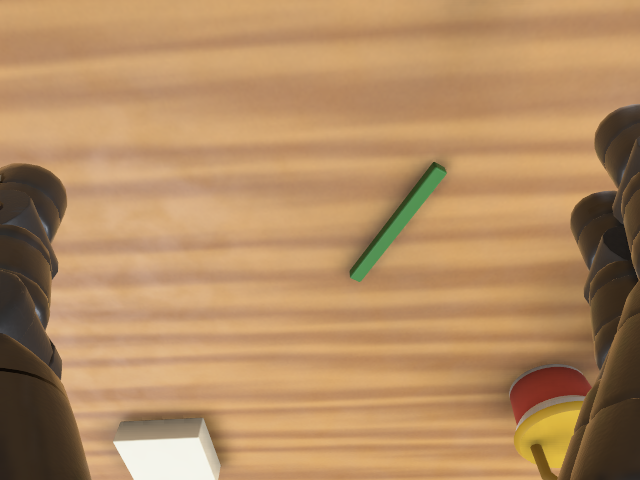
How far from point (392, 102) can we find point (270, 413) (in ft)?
1.382

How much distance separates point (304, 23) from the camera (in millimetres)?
368

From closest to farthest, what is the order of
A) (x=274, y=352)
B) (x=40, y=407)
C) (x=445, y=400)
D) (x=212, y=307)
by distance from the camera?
(x=40, y=407)
(x=212, y=307)
(x=274, y=352)
(x=445, y=400)

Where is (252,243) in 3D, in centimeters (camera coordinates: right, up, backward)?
(-6.5, -0.3, -48.2)

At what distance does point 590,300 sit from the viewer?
0.354ft

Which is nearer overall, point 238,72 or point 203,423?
point 238,72

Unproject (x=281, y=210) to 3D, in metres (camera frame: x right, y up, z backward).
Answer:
(-0.036, 0.027, -0.460)

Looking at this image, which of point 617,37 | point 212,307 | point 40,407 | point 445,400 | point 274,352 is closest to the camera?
point 40,407

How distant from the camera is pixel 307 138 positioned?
0.419 metres

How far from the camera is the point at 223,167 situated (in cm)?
43.6

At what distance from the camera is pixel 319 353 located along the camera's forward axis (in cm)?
56.8

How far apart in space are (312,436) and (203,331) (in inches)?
8.89

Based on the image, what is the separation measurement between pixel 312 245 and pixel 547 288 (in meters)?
0.246

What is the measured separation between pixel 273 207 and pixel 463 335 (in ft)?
0.849

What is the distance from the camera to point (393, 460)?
2.254 ft

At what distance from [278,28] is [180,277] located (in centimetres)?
26.3

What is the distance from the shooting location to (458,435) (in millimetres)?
653

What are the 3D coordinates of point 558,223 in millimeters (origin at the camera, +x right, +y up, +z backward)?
(223, 15, -464)

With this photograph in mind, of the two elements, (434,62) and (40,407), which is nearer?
(40,407)

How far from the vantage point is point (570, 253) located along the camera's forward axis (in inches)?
19.05

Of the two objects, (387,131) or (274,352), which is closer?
(387,131)

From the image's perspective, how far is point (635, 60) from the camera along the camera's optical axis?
380 mm

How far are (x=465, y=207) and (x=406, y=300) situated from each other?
0.398 feet
